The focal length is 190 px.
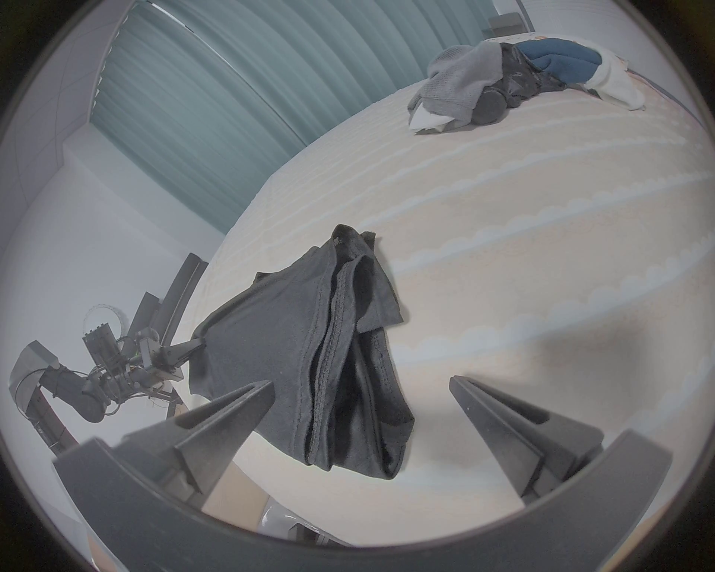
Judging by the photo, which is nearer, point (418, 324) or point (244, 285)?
point (418, 324)

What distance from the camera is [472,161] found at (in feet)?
0.58

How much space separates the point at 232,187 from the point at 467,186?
2.18 meters

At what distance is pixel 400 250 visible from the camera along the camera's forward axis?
174mm

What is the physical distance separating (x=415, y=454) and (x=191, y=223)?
2742 mm

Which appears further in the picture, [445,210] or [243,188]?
[243,188]

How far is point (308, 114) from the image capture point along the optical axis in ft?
3.55

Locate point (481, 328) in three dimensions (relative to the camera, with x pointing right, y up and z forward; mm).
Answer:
(77, -26, 105)

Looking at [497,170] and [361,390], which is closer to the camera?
[361,390]

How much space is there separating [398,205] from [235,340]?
0.27 m

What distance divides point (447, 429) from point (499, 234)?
0.454 ft

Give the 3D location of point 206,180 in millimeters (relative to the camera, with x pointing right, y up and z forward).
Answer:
(-1538, 1079, 1497)

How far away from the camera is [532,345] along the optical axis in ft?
0.27

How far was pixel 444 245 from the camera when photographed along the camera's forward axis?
0.490 ft

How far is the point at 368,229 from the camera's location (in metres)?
0.22

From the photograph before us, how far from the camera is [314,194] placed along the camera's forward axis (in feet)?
1.30

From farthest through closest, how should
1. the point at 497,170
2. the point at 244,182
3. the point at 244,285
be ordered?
the point at 244,182
the point at 244,285
the point at 497,170

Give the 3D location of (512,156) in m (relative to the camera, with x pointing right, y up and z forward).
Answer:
(0.167, 0.140, 0.149)

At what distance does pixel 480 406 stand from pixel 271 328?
0.19 m

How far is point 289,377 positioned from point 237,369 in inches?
3.86

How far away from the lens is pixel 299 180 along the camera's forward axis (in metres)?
0.57

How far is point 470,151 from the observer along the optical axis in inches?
7.42

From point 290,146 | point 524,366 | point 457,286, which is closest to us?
point 524,366
